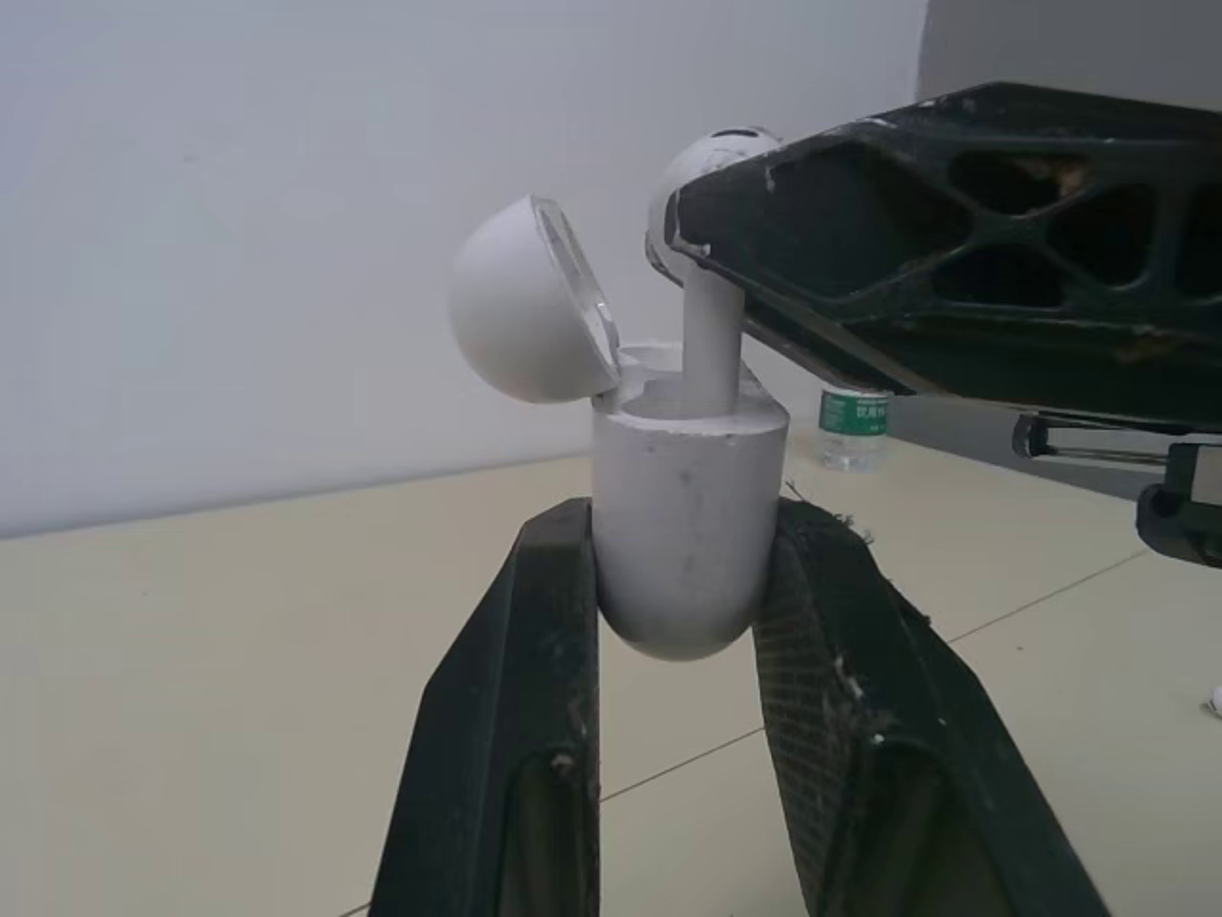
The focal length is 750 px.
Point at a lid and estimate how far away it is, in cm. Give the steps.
Location: (531, 325)
Endpoints: (485, 222), (568, 401)
Size in the image = √((568 − 485)² + (401 − 222)²) = 197 px
Actual size ≈ 2.0 cm
Depth = focal length × actual size ÷ size in the image = 750 × 2.0 ÷ 197 = 7.6 cm
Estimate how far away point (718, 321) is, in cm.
7.5
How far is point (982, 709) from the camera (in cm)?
6.2
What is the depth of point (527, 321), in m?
0.07
